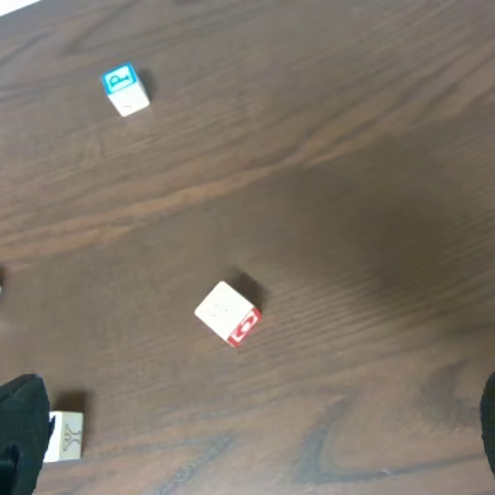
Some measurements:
**how much left or right till im lined up with the red-and-white block seen at (227, 311)**
Left: 2.2cm.

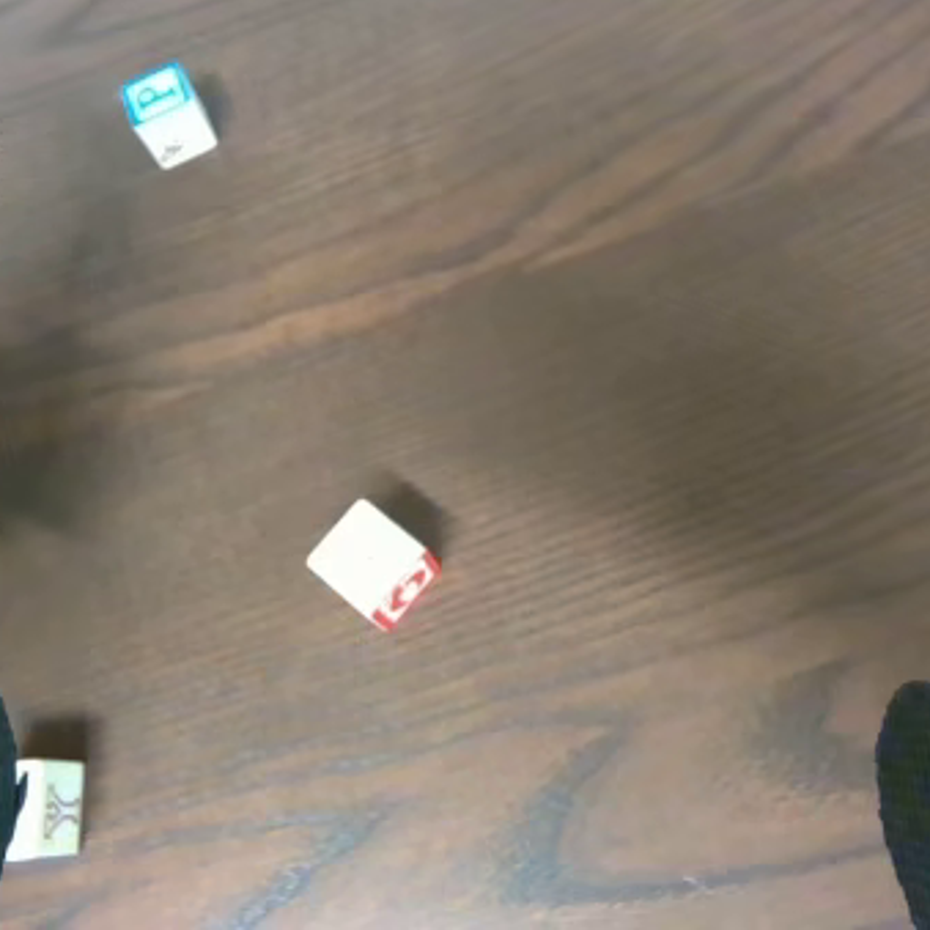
**how much left or right till im lined up with the red-and-white block seen at (371, 561)**
Left: 2.2cm.

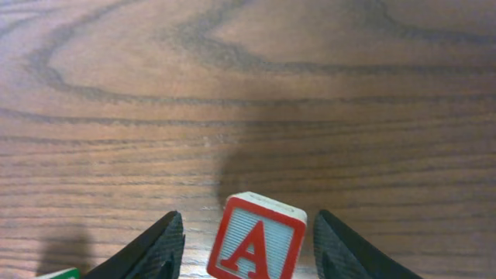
**how much left or right till im lined up with the red-lettered block seen at (259, 239)**
Right: 0.5cm.

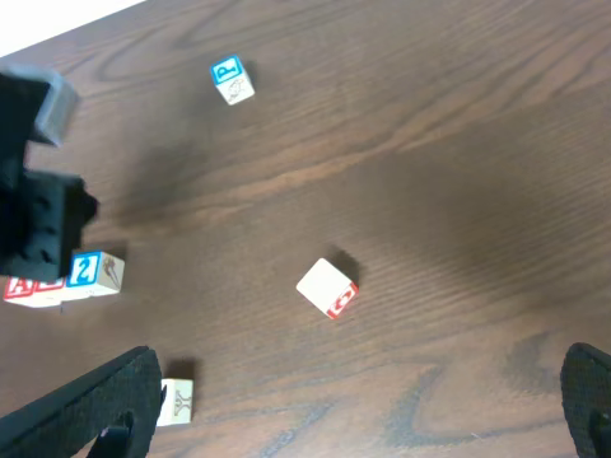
**how much left or right till im lined up with the red-and-white block seen at (326, 286)**
Left: 2.2cm.

